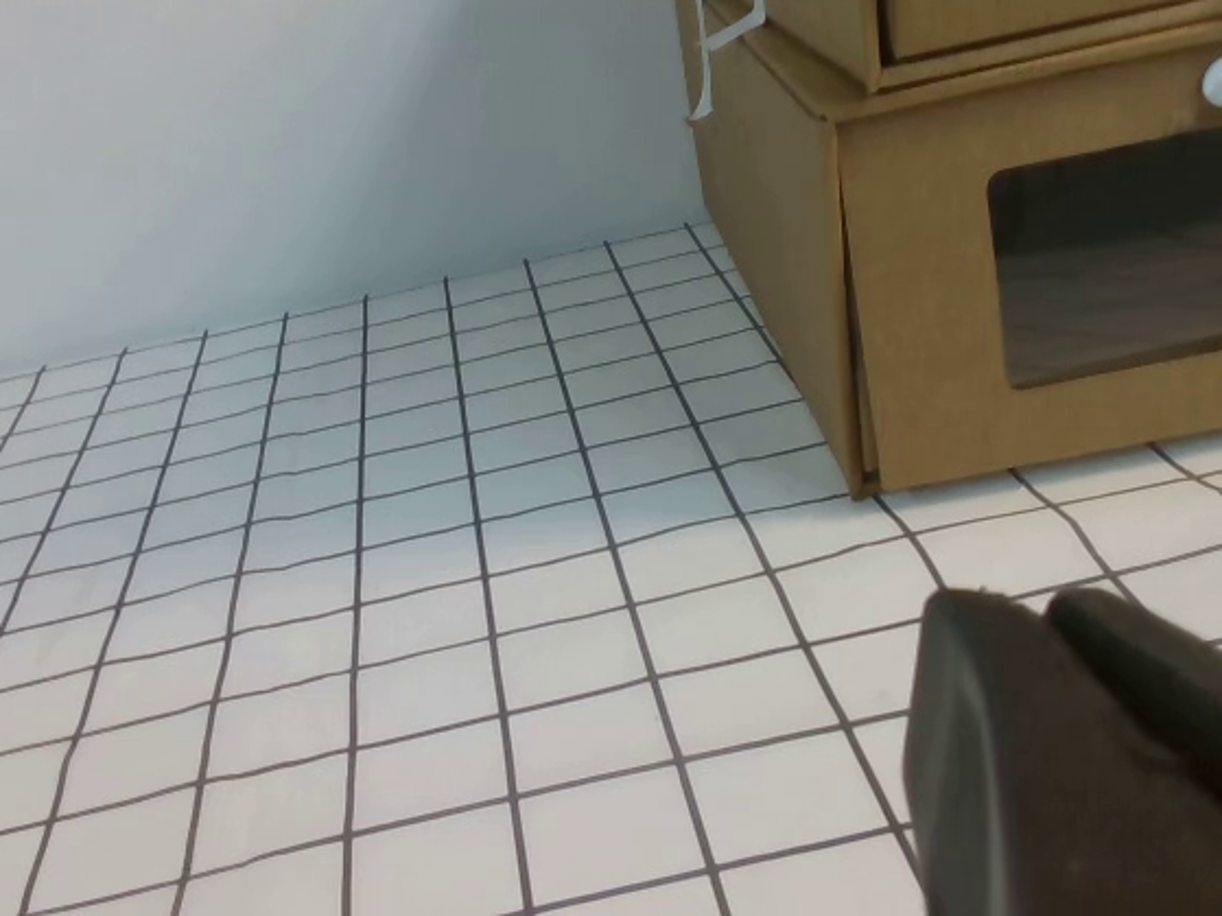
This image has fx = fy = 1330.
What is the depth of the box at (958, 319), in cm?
46.4
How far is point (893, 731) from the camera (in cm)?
37.6
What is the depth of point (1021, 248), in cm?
45.1
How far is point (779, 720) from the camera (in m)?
0.389
